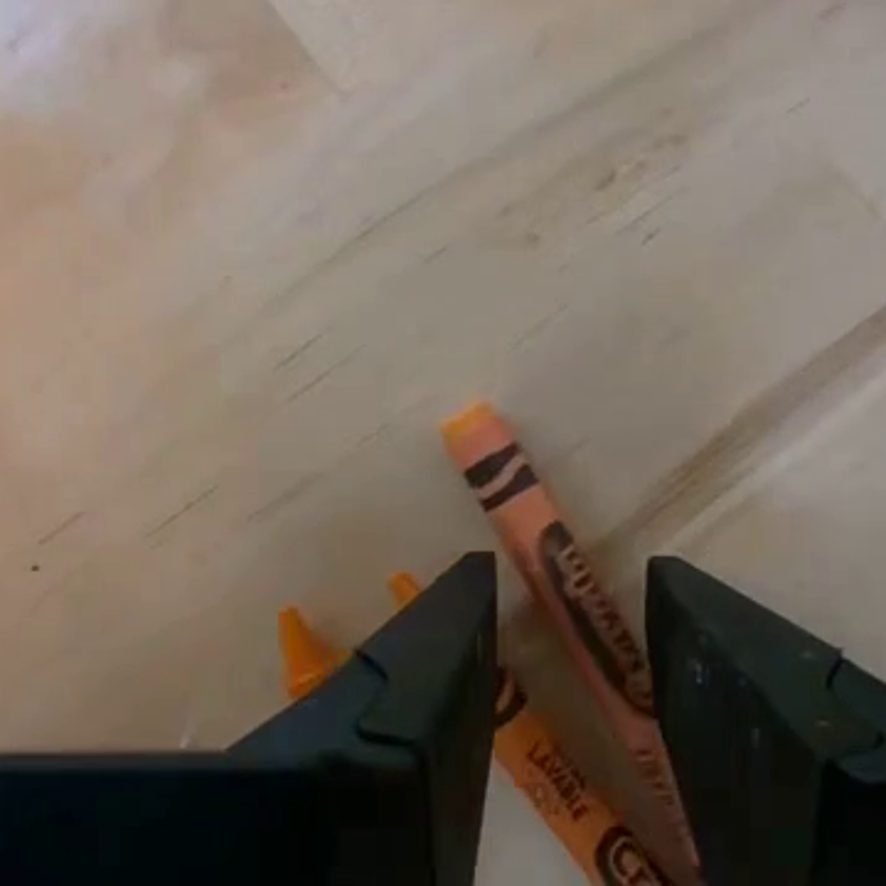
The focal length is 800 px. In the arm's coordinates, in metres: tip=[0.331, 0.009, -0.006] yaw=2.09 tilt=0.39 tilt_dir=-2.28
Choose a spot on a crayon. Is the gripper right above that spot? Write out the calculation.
Crayon: at (481, 444)
Going straight down, the gripper lands at: (575, 589)
Offset right in the image ≈ -0.013 m
Offset up in the image ≈ 0.020 m
Image right, in the arm's axes = (cos(yaw), sin(yaw)) = (cos(2.09), sin(2.09)) = (-0.496, 0.868)
Image up, in the arm's axes = (-sin(yaw), cos(yaw)) = (-0.868, -0.496)
Move = offset right × image right + offset up × image up = -0.013 × (-0.496, 0.868) + 0.020 × (-0.868, -0.496) = (-0.011, -0.021) m
New position = tip + move = (0.331, 0.009) + (-0.011, -0.021) = (0.320, -0.012) m
Length of the move = √((-0.011)² + (-0.021)²) = 0.024 m
Lined up (within 0.02 m)? 0.024 ≥ 0.02, so no
